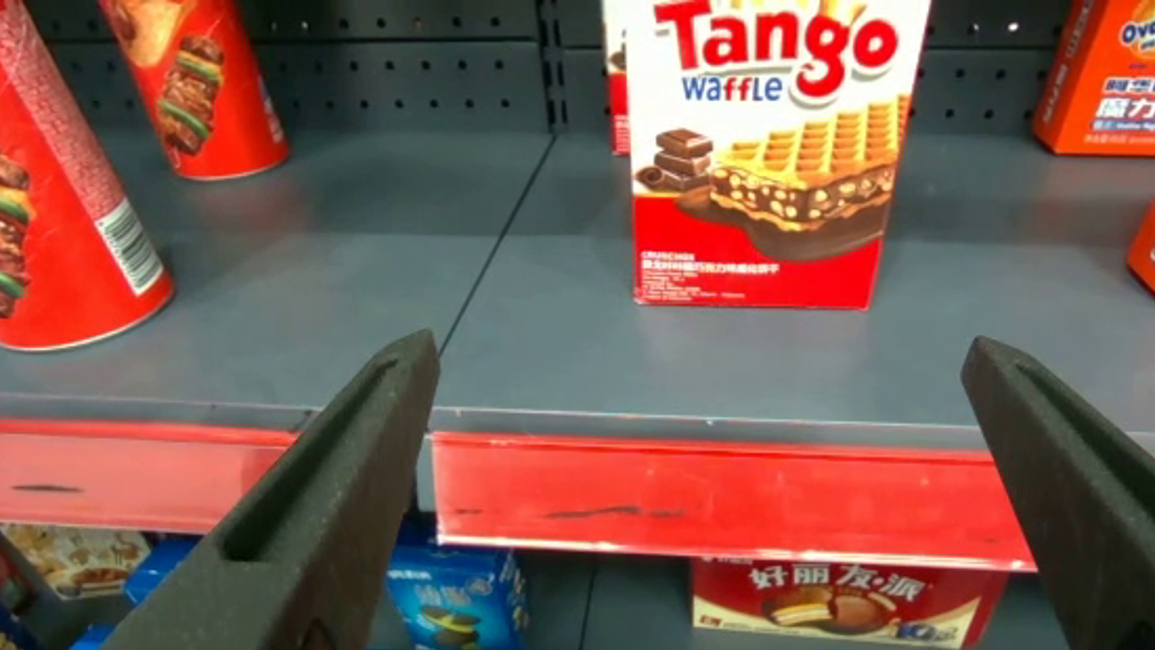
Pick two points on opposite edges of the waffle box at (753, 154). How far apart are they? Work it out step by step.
Physical size ≈ 9.6 cm
Opposite edges: (632, 154), (900, 154)
Size in pixels = 900 − 632 = 268 px
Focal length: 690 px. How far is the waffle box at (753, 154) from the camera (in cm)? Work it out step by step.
Distance = focal length × physical size ÷ size in pixels = 690 × 9.6 ÷ 268 = 24.7 cm
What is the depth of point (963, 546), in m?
0.227
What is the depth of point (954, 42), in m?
0.440
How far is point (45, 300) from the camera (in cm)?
26.6
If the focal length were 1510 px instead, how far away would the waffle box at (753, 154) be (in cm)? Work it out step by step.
Distance = focal length × physical size ÷ size in pixels = 1510 × 9.6 ÷ 268 = 54.1 cm
